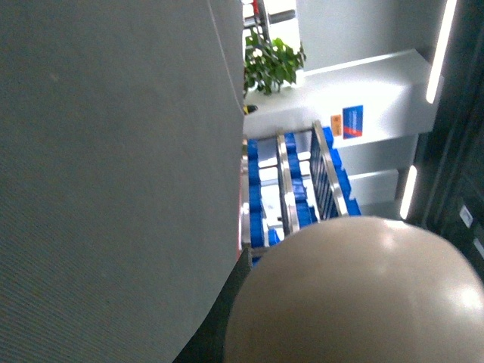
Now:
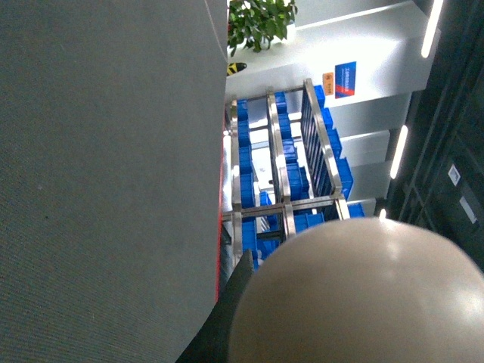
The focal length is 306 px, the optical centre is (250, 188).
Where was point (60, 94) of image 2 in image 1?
[117, 184]
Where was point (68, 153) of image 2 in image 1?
[121, 236]
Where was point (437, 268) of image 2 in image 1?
on the gripper
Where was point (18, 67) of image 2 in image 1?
[90, 170]
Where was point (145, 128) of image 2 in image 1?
[178, 196]
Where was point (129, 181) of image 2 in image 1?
[165, 251]
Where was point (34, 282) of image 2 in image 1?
out of view
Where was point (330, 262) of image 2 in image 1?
on the gripper
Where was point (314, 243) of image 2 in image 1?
on the gripper
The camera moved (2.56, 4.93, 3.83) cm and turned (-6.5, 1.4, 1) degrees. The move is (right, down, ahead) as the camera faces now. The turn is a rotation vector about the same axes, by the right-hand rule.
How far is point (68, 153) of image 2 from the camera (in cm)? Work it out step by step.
Same point in image 1: (121, 236)
Lens distortion: small
Without the rotation = (121, 236) rotated by (6.5, -1.4, -1) degrees = (114, 204)
Shift in y = 204 − 153 = 51 px
Pixels from centre = 204 − 188 = 16 px
Depth = (focal length × move down − pixels from centre × move ahead) / shift = (306 × 4.93 − 16 × 3.83) / 51 = (1508.58 − 61.28) / 51 = 1447.3 / 51 = 28.4 cm
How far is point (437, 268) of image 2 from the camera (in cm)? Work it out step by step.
Same point in image 1: it moves with the camera, so can't triangulate
Estimated depth ≈ 7.2 cm
